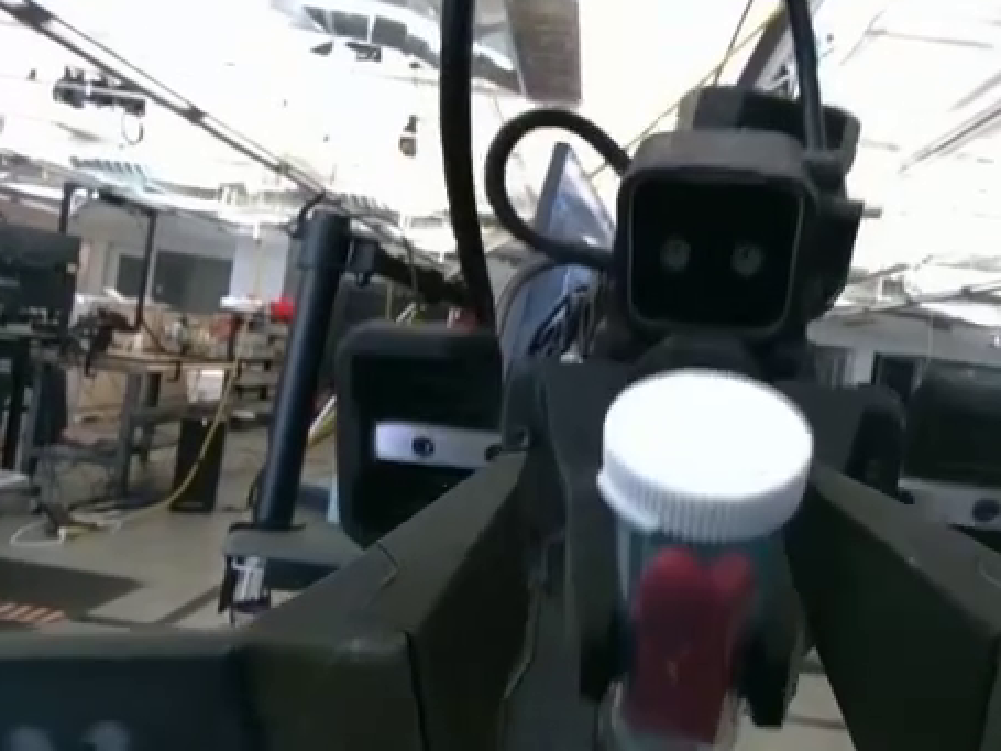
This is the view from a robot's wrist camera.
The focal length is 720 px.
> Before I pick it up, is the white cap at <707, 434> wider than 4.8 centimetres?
no
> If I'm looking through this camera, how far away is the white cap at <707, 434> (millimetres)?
89 millimetres
